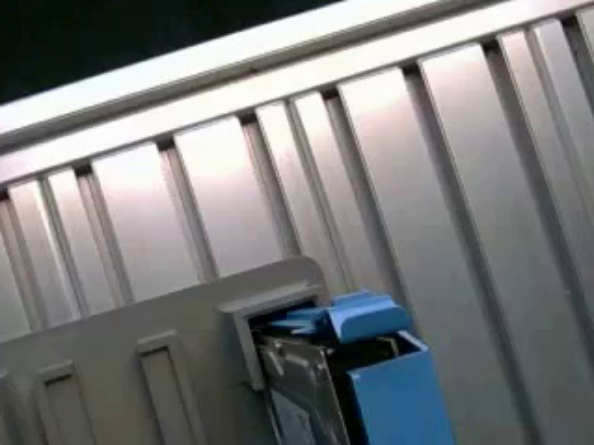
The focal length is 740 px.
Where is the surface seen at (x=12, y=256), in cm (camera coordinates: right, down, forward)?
(-13.0, 1.5, 32.4)

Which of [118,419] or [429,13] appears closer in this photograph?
[118,419]

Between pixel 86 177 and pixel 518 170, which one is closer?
pixel 86 177

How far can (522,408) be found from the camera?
35.2 centimetres

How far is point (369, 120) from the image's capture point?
35.5 centimetres

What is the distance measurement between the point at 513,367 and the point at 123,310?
181mm

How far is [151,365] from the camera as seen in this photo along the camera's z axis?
309mm

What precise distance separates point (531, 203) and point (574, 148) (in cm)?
3.4

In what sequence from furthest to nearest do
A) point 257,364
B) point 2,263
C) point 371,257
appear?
1. point 371,257
2. point 2,263
3. point 257,364

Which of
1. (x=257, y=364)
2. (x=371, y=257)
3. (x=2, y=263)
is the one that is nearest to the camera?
(x=257, y=364)

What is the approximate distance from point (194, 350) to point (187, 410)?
0.027 m

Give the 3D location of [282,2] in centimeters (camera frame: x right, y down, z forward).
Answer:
(-2.8, -35.6, 123.7)

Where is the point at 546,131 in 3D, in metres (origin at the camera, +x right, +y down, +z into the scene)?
(0.115, -0.042, 0.368)

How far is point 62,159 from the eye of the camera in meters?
0.328

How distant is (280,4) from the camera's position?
1.237 meters

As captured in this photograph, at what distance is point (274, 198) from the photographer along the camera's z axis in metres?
0.344

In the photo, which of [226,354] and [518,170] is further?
[518,170]

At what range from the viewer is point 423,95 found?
14.32 inches

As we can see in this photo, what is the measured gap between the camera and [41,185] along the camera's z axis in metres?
0.327

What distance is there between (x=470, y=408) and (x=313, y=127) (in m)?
0.147

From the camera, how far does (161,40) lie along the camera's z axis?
1199 mm

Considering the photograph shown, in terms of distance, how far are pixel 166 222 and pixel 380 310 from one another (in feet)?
0.575

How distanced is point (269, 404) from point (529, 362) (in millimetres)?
125
